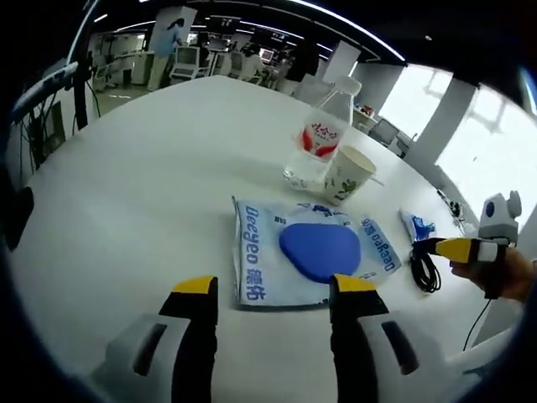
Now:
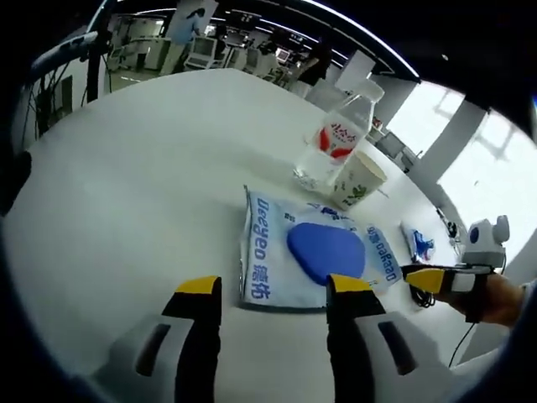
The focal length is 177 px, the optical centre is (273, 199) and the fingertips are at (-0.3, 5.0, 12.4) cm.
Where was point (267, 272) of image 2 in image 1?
[261, 274]
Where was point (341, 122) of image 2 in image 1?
[321, 121]
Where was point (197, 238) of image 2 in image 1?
[192, 248]
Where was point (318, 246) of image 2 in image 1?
[311, 244]
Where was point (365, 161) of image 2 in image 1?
[351, 155]
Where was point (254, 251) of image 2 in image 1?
[246, 256]
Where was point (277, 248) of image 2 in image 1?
[269, 252]
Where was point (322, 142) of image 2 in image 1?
[305, 142]
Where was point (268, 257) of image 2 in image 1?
[261, 260]
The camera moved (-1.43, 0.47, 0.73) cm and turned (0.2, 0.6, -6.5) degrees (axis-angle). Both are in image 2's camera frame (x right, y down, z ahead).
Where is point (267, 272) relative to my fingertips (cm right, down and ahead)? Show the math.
In image 1: (261, 274)
Lens distortion: too large to triangulate
Depth ≈ 13.5 cm
Right of the camera ≈ -0.5 cm
Down from the camera ≈ 5.9 cm
Offset = (right, down, depth) - fingertips = (-0.5, 5.9, 13.5) - (-0.3, 5.0, 12.4) = (-0.2, 0.9, 1.1) cm
If I closed now, would that point be between the fingertips? maybe
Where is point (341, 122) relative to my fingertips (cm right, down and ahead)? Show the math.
In image 1: (321, 121)
Lens distortion: too large to triangulate
Depth ≈ 18.5 cm
Right of the camera ≈ 8.0 cm
Down from the camera ≈ -9.1 cm
Offset = (right, down, depth) - fingertips = (8.0, -9.1, 18.5) - (-0.3, 5.0, 12.4) = (8.3, -14.1, 6.1) cm
If I closed now, would that point be between the fingertips? no
